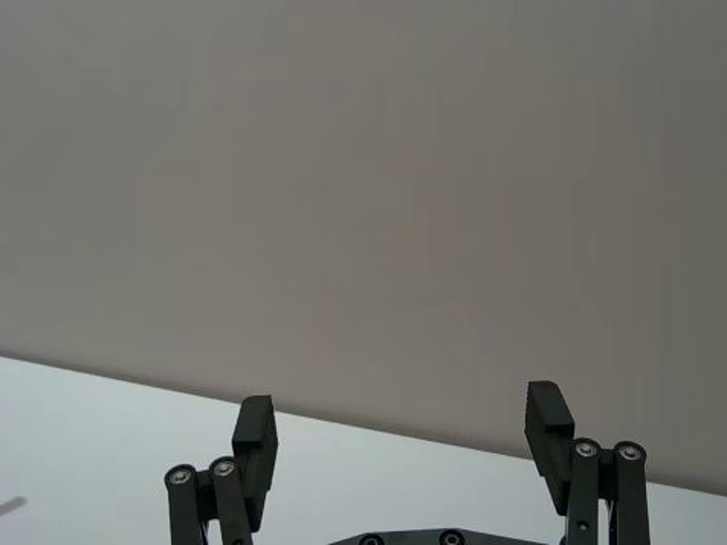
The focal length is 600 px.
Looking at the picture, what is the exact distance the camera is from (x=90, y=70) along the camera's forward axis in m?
0.411

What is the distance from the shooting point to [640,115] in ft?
1.057

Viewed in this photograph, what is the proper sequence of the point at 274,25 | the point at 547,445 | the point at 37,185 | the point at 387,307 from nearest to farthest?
the point at 547,445 → the point at 274,25 → the point at 387,307 → the point at 37,185

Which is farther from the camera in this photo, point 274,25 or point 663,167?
point 274,25

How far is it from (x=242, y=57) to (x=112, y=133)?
0.121 meters

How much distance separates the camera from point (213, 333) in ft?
1.590

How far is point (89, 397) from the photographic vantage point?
1.674ft

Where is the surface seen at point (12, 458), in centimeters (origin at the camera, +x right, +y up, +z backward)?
(-25.4, -13.5, -44.6)

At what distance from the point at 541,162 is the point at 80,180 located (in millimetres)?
336

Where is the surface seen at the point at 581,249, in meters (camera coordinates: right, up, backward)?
(0.135, 0.014, -0.367)

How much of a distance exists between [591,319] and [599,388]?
0.054m

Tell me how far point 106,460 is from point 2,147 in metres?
0.250

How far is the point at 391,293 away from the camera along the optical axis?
421 millimetres

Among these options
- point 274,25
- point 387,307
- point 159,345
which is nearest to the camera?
point 274,25

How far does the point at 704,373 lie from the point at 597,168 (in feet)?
0.506

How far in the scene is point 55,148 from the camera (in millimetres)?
449

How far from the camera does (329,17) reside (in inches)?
13.71

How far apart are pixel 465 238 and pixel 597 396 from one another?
0.145 m

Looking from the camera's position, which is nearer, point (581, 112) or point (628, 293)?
point (581, 112)

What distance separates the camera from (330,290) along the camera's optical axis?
43.5cm

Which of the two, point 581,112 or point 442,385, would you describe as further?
point 442,385

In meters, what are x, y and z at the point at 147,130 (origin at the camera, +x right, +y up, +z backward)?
(-0.150, 0.099, -0.419)

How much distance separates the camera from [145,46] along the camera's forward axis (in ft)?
1.280
